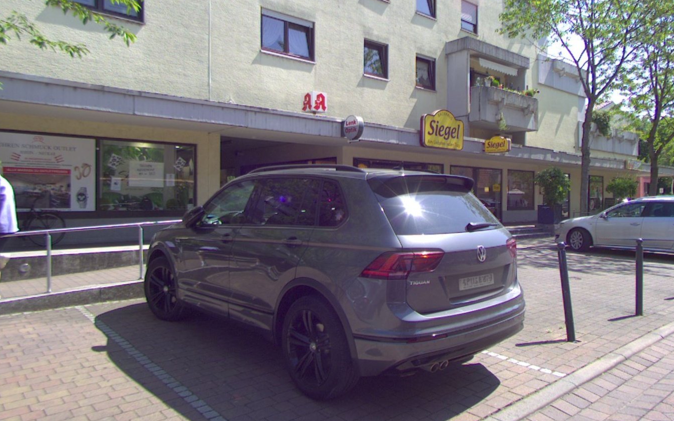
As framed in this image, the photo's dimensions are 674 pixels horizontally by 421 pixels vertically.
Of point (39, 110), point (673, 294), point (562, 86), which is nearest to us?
point (673, 294)

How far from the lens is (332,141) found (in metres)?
14.8

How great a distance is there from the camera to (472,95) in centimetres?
1867

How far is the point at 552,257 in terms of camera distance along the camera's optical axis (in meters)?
11.4

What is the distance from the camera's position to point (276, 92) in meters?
14.5

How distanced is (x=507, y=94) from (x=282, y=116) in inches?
421

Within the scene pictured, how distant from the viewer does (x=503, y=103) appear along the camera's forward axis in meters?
18.9

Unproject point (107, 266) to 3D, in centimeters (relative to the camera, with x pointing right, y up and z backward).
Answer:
(-390, -91, -853)

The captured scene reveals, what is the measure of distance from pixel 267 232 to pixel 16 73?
7267 millimetres

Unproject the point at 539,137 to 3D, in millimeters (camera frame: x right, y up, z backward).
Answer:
(9899, 3422, -23975)

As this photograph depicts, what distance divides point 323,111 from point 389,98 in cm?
475

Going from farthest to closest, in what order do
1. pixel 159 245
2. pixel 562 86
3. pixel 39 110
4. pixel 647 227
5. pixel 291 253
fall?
pixel 562 86, pixel 647 227, pixel 39 110, pixel 159 245, pixel 291 253

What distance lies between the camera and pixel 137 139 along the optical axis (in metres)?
12.1

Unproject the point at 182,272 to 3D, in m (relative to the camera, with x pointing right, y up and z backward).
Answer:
(-1.58, -0.61, -5.12)

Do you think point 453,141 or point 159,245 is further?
point 453,141

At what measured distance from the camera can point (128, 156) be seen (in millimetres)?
12556

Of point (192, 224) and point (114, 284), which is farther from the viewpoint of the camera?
point (114, 284)

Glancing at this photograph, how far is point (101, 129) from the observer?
11.6 meters

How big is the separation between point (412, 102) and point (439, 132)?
2953 millimetres

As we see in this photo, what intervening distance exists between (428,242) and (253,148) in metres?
18.1

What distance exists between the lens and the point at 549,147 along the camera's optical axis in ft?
67.1

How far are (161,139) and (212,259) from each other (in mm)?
8769

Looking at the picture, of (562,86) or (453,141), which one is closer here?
(453,141)
